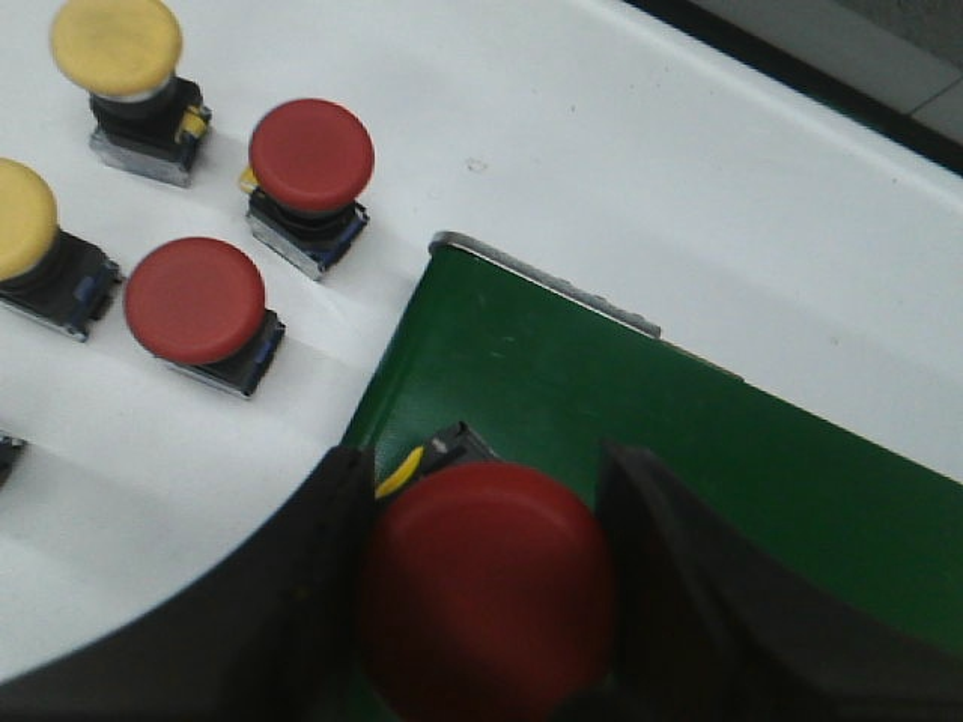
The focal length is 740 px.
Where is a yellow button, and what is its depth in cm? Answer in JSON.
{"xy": [115, 45], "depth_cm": 22.8}
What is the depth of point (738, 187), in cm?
35.0
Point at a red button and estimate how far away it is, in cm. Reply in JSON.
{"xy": [196, 292], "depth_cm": 21.2}
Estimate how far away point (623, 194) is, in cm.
33.6
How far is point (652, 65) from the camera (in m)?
0.358
